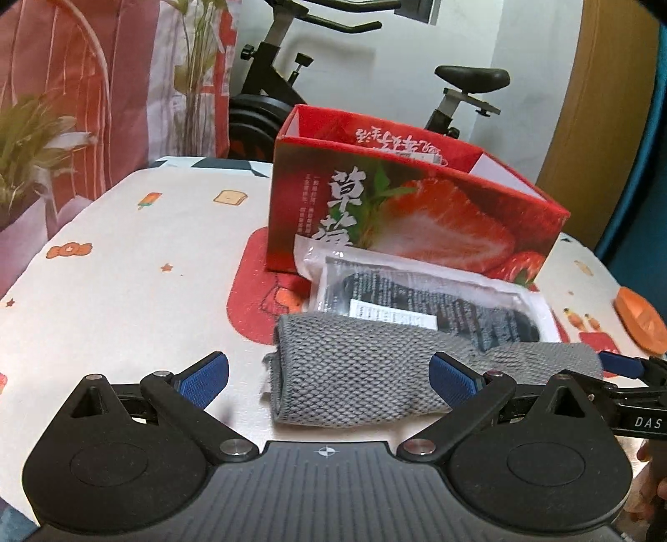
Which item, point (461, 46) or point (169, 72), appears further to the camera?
point (461, 46)

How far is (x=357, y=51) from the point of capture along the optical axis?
95.0 centimetres

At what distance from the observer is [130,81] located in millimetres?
328

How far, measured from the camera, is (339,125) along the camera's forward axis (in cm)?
41.0

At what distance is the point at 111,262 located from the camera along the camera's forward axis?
0.261 meters

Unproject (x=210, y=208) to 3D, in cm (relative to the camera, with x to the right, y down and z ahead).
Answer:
(-15.0, -9.3, 37.3)

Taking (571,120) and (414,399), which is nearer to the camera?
(414,399)

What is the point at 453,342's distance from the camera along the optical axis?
0.666ft

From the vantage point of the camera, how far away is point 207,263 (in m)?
0.287

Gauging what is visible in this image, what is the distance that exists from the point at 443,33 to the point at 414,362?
1294mm

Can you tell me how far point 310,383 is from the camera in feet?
0.522

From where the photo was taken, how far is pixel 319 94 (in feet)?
3.470

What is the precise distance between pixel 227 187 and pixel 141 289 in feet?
0.783

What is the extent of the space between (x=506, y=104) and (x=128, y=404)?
1.244 meters

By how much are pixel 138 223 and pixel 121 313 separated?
152 mm

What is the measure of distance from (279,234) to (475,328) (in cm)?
18.7

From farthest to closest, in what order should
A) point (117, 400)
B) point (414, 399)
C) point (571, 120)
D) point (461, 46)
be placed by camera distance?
1. point (461, 46)
2. point (571, 120)
3. point (414, 399)
4. point (117, 400)

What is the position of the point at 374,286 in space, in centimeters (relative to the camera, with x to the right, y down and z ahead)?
(3.8, 0.5, 24.5)

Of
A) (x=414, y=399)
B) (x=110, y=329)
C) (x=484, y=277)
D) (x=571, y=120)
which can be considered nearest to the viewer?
(x=414, y=399)

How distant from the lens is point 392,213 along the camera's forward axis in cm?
25.7

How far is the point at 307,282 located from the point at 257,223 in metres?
0.117

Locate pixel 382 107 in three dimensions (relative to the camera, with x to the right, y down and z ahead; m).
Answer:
(0.217, -0.685, 1.080)
